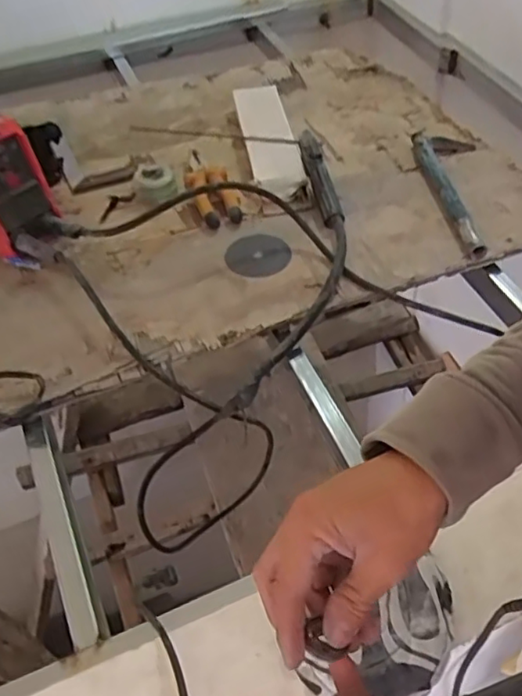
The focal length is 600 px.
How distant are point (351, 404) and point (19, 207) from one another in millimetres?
1005

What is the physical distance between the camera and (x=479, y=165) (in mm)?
1015

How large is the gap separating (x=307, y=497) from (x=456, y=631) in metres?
0.28

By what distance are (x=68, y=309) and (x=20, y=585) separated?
1.73 m

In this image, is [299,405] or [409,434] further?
[299,405]

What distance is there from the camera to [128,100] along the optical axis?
115.0 centimetres

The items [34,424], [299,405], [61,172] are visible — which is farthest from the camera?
[299,405]

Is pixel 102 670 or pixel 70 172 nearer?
pixel 102 670

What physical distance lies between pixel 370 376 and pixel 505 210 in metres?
0.85

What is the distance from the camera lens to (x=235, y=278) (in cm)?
87.4

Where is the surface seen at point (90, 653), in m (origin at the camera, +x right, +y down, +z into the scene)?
(-0.162, 0.295, 0.566)

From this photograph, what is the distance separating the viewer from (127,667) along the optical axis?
545mm

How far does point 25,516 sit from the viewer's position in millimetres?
2049

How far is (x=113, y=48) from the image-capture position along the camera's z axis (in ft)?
4.24

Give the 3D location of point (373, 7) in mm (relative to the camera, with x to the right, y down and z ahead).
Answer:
(261, -711, 1447)

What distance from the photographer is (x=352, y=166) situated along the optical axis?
1013 millimetres

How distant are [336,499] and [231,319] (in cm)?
50.9

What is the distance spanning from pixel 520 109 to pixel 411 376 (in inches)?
29.88

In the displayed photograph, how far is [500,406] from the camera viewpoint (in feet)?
1.12

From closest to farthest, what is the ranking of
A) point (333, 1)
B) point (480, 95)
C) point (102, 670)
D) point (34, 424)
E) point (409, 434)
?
1. point (409, 434)
2. point (102, 670)
3. point (34, 424)
4. point (480, 95)
5. point (333, 1)

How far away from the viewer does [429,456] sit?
32.7cm

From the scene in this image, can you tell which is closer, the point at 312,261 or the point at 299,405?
the point at 312,261

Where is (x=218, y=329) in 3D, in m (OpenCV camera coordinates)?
(-0.047, -0.014, 0.810)
